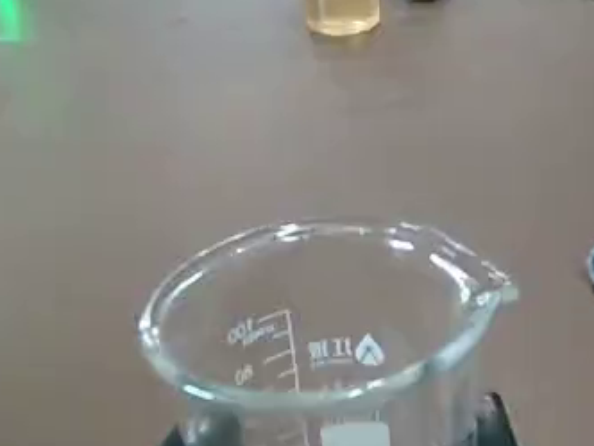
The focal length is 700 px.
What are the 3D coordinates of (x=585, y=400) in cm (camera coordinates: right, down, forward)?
(9.4, 5.8, 21.8)

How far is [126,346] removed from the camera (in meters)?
0.277

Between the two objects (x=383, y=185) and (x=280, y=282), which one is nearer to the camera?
(x=280, y=282)

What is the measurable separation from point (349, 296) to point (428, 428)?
0.044 m

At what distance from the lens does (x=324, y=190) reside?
0.367 metres

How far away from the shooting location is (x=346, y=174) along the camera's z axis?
0.381 m

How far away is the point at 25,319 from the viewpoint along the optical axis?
0.991ft

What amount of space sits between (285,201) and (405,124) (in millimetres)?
113

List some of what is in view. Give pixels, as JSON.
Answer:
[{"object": "empty clear glass beaker", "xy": [324, 377]}]

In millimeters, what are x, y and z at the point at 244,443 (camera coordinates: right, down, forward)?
(-8, 35, 116)

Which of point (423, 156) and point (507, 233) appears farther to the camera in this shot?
point (423, 156)

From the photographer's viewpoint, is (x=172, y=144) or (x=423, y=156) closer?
(x=423, y=156)

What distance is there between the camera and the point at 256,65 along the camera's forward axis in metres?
0.574

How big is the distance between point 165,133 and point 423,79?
18.7cm

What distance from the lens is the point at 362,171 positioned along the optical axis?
383mm

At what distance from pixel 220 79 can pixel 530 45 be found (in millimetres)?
252

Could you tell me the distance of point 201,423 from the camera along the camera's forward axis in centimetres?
11.8

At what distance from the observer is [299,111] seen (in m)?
0.470
